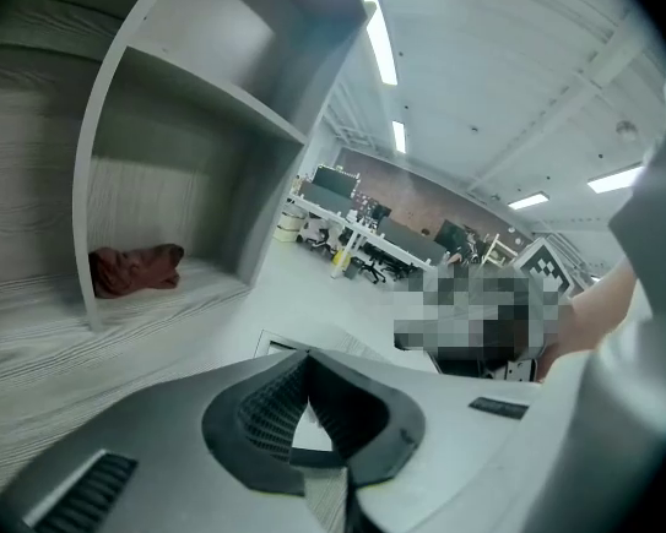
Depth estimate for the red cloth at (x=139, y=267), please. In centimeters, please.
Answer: 17.5 cm
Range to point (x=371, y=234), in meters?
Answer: 2.184 m
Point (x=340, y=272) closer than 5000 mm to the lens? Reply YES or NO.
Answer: YES
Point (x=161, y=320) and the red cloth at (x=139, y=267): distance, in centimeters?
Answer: 8.6 cm
